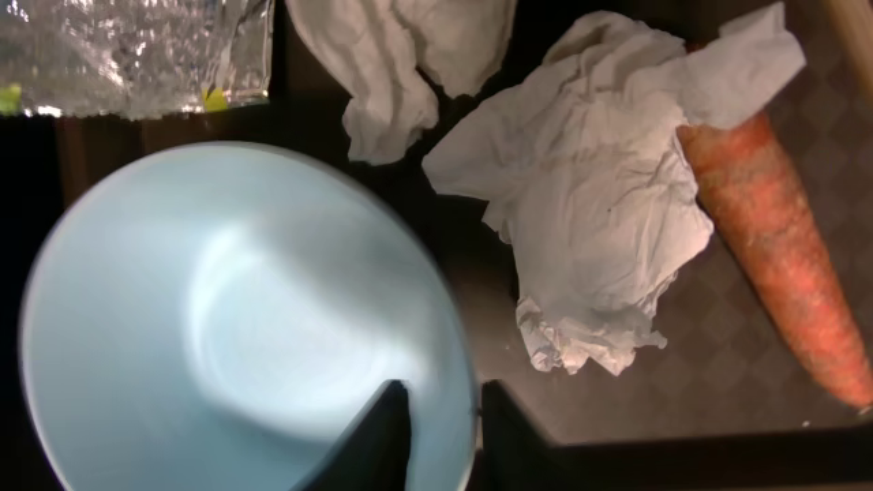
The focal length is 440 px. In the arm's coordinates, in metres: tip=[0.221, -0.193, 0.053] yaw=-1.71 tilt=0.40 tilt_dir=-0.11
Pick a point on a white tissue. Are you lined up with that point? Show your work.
White tissue: pixel (565, 150)
Going straight down, the gripper lands at: (438, 332)
Gap right in the image: about 0.033 m
Gap up in the image: about 0.058 m
Image right, in the arm's axes = (cos(yaw), sin(yaw)) = (cos(-1.71), sin(-1.71)) = (-0.139, -0.990)
Image up, in the arm's axes = (-sin(yaw), cos(yaw)) = (0.990, -0.139)
Move = gap right * image right + gap up * image up = 0.033 * (-0.139, -0.990) + 0.058 * (0.990, -0.139) = (0.053, -0.041) m
Target = tip + move = (0.221, -0.193) + (0.053, -0.041) = (0.274, -0.234) m
Distance to move = sqrt(0.053^2 + (-0.041)^2) = 0.067 m
Lined up (within 0.02 m)? 0.067 >= 0.02, so no
